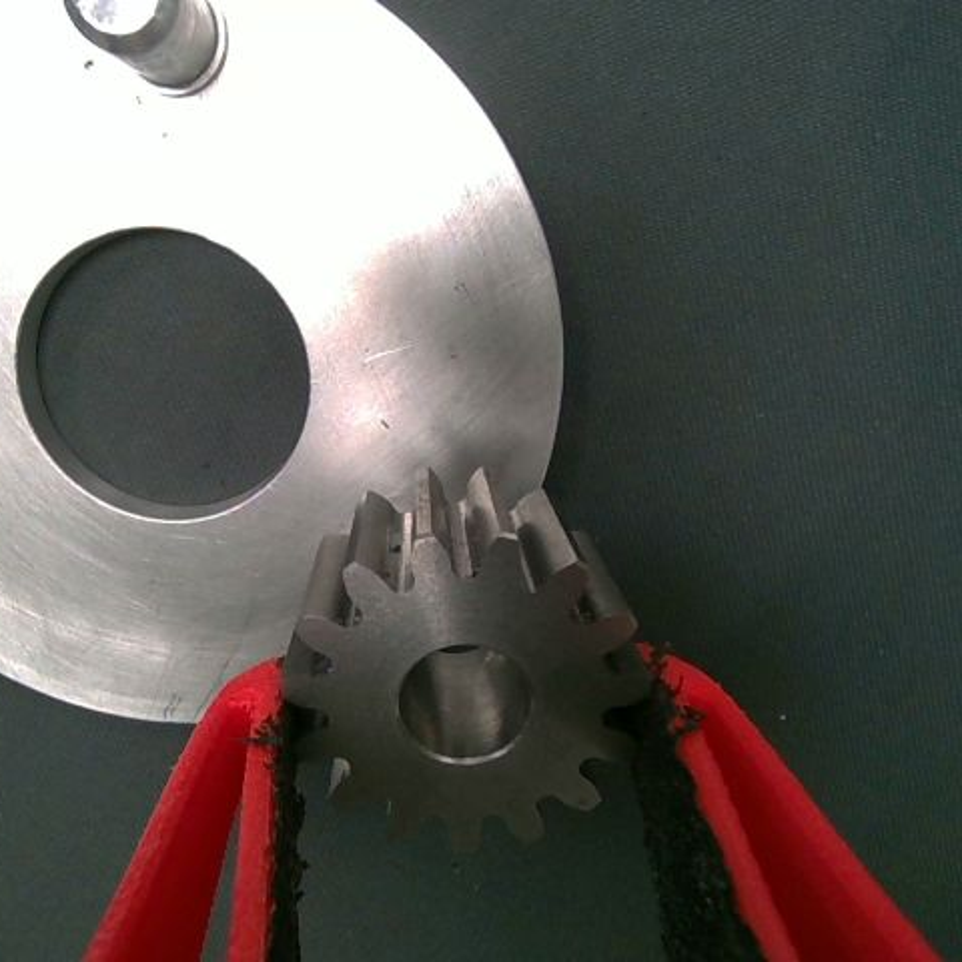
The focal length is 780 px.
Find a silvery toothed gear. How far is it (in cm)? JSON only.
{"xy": [437, 606], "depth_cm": 8.1}
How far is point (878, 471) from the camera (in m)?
0.14
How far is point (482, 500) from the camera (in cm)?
9.5
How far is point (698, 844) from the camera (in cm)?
7.2
